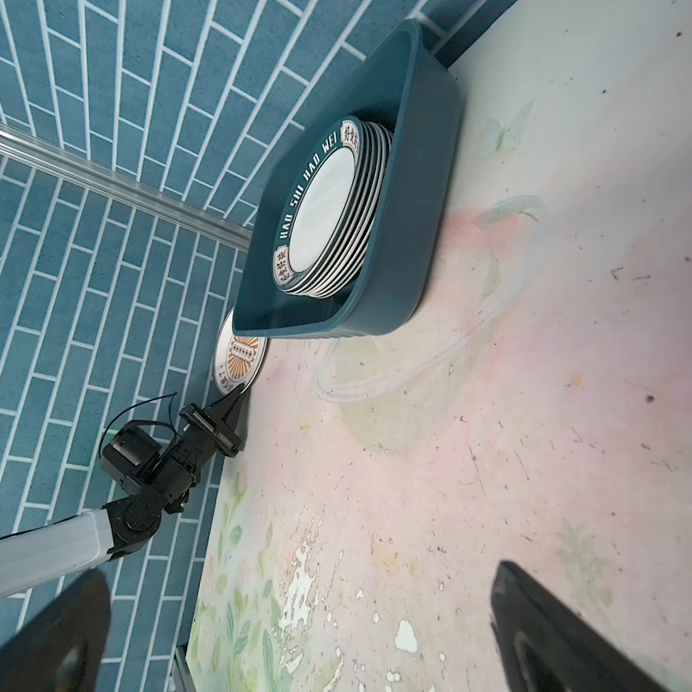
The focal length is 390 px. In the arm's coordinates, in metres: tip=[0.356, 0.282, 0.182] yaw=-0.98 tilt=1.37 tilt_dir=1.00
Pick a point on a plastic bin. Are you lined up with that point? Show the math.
Plastic bin: at (409, 87)
Where the gripper would land if it went straight down: (658, 619)
Offset right in the picture ≈ 0.033 m, ignoring height (the point only appears left of the landing spot because of the viewpoint)
Offset up in the picture ≈ 0.310 m
Picture right, in the arm's axes = (cos(yaw), sin(yaw)) = (cos(-0.98), sin(-0.98)) = (0.557, -0.830)
Picture up, in the arm's axes = (-sin(yaw), cos(yaw)) = (0.830, 0.557)
Move = offset right × picture right + offset up × picture up = 0.033 × (0.557, -0.830) + 0.310 × (0.830, 0.557) = (0.276, 0.145) m
Goal = tip + move = (0.356, 0.282) + (0.276, 0.145) = (0.632, 0.427) m
Length of the move = √(0.276² + 0.145²) = 0.312 m
Lined up (within 0.02 m)? 0.312 ≥ 0.02, so no
